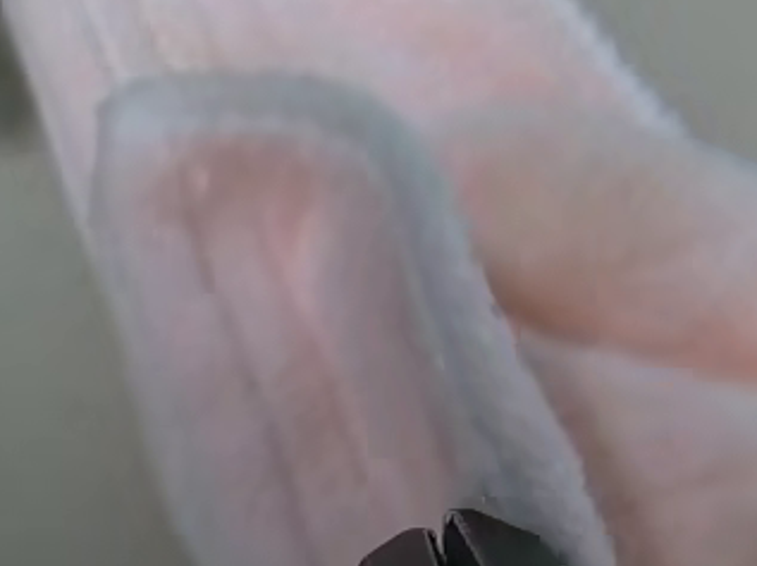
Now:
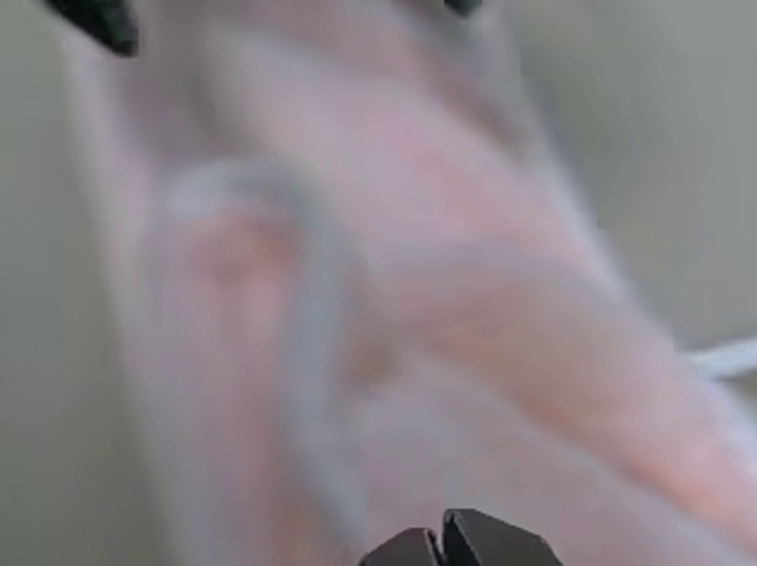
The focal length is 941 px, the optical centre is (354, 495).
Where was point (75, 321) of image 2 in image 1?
[57, 304]
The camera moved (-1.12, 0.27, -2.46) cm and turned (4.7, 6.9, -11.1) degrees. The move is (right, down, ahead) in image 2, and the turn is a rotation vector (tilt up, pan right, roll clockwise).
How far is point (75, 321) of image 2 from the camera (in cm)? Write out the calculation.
Match in image 1: (57, 304)
Lens distortion: small
With the camera's turn undone = (57, 304) rotated by (-4.7, -6.9, 11.1) degrees = (-30, 310)
Disparity in x = -30 − 75 = -105 px
Pixels from centre = -30 − 354 = -384 px
Depth = (focal length × move right − pixels from centre × move ahead) / disparity = (941 × (-1.12) − (-384) × (-2.46)) / (-105) = (-1053.92 − 944.64) / (-105) = -1998.56 / (-105) = 19.0 cm
